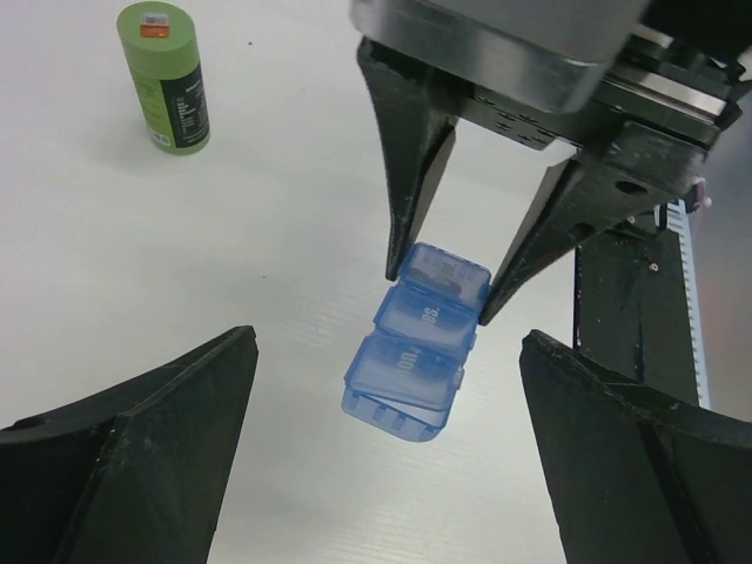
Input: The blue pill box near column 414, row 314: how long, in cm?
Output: 3.9 cm
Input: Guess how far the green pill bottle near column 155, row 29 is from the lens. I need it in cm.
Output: 31.0 cm
